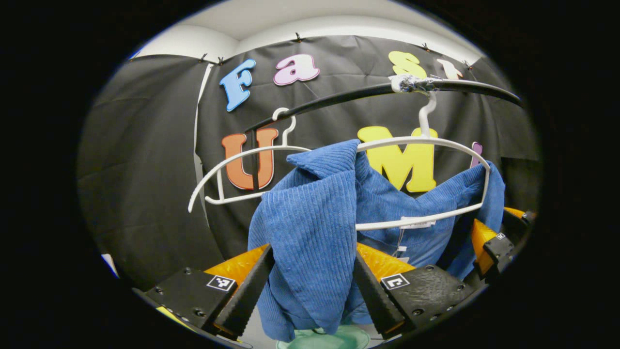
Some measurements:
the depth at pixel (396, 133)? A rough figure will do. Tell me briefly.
In this image, the depth of pixel (396, 133) is roughly 50 cm.
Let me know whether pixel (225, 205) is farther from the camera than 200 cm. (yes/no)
no
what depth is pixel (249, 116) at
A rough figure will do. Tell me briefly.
Along the camera's viewing axis, pixel (249, 116) is 60 cm out.
